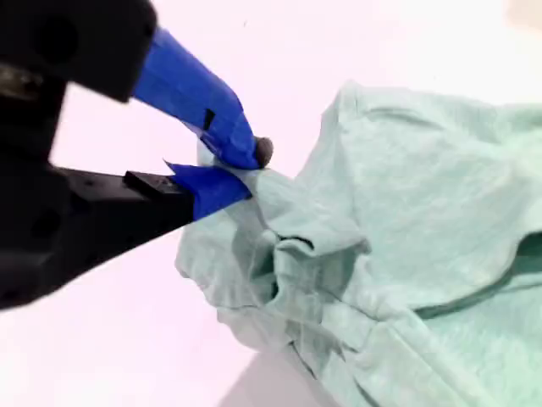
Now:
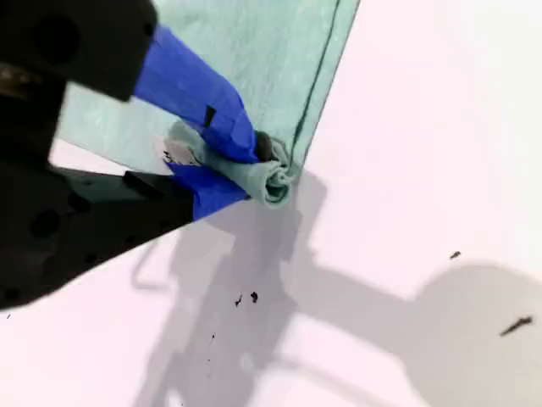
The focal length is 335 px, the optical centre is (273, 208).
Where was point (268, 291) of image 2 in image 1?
out of view
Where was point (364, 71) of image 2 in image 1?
out of view
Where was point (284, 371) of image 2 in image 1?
out of view
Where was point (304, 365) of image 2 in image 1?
out of view
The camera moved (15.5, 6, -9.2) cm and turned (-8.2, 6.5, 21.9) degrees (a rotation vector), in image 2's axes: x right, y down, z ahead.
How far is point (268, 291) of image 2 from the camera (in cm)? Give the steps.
Same point in image 1: out of view, so can't triangulate
Depth by eye ≈ 10.6 cm
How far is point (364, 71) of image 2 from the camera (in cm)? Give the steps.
Same point in image 1: out of view, so can't triangulate
Depth by eye ≈ 8.8 cm
